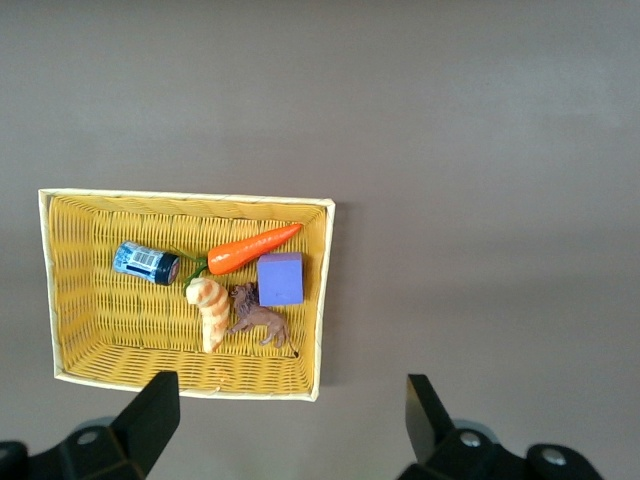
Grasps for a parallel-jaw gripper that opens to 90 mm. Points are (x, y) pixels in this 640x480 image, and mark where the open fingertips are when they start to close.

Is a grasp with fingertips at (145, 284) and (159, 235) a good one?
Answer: Yes

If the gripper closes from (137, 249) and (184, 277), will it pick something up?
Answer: No

